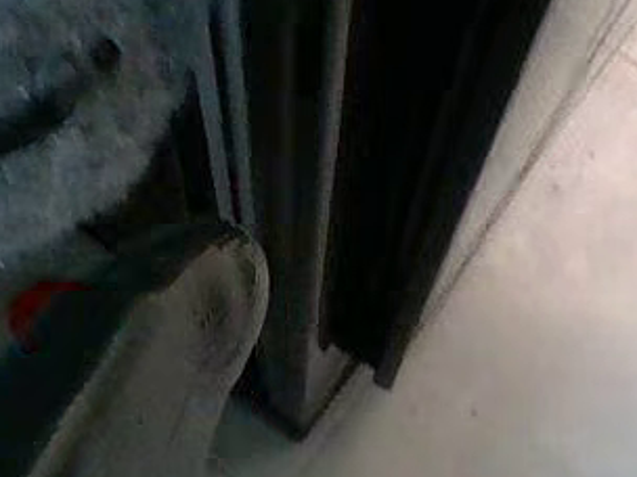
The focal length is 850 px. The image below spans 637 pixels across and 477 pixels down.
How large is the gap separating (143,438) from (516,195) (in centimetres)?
76.2

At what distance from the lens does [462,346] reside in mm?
760

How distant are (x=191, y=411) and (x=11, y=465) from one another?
27 millimetres

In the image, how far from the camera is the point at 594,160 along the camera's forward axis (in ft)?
2.683

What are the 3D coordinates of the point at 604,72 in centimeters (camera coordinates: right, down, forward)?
(29.8, -17.4, 84.6)

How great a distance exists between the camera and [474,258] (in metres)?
0.787

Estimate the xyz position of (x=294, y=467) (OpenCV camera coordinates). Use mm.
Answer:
(-17, 188, 725)

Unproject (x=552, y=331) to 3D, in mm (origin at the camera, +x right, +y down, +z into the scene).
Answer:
(214, 86, 764)

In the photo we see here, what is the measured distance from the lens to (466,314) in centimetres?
77.0

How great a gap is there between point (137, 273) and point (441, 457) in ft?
2.229

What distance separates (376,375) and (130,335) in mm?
634

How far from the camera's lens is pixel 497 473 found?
720mm

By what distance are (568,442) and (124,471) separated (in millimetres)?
711

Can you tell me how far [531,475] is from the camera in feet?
2.353

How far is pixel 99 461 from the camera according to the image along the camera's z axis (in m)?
0.068

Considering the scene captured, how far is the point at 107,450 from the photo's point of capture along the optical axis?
6.9cm

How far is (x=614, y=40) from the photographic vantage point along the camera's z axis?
853 mm
